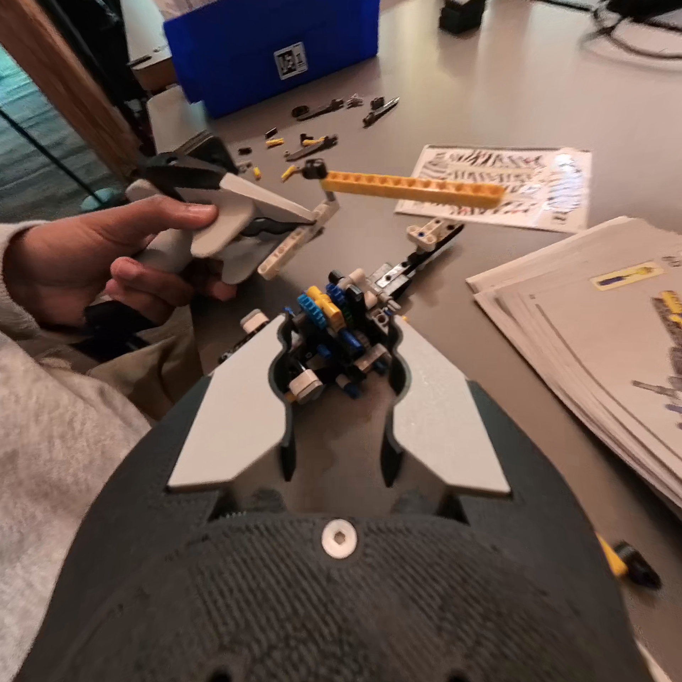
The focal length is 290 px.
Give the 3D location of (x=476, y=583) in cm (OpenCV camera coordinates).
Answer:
(2.1, 3.8, 4.5)

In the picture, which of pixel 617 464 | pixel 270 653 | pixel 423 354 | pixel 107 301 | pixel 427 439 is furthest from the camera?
pixel 107 301

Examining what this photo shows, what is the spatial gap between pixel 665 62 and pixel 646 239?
0.259m

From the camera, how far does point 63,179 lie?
84.30 inches

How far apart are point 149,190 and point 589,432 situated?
0.315 meters

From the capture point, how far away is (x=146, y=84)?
51.8 cm

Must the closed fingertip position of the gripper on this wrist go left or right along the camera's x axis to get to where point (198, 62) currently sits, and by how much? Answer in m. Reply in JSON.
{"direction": "left", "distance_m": 0.181}

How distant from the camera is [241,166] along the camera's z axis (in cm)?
34.3

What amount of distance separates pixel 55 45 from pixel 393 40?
157.6 centimetres

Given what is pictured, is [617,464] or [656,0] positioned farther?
[656,0]

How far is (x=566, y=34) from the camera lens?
0.353 metres

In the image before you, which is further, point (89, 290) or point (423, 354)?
point (89, 290)

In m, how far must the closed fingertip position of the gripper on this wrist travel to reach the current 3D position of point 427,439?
0.092

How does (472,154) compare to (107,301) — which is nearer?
(107,301)

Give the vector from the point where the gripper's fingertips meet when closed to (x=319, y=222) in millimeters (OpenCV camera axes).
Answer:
(-14, -62, 33)

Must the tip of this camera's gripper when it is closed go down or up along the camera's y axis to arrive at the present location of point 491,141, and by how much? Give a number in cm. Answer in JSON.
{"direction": "up", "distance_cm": 18.3}

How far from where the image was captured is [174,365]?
0.908 ft

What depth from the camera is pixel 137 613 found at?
0.042 metres

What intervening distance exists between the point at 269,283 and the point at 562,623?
24.3cm

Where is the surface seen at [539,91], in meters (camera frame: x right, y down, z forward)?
(0.213, -0.267, 0.306)

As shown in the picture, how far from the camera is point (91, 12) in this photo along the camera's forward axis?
4.372 ft

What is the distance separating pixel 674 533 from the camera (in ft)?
0.419

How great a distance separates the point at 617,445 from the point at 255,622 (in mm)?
178

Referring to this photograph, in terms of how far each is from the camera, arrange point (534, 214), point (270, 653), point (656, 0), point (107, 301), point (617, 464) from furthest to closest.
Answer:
point (656, 0) → point (534, 214) → point (107, 301) → point (617, 464) → point (270, 653)

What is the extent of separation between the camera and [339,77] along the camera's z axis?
1.359 ft

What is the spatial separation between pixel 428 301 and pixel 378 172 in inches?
6.60

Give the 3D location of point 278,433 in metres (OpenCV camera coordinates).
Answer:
(-0.016, 0.024, 0.073)
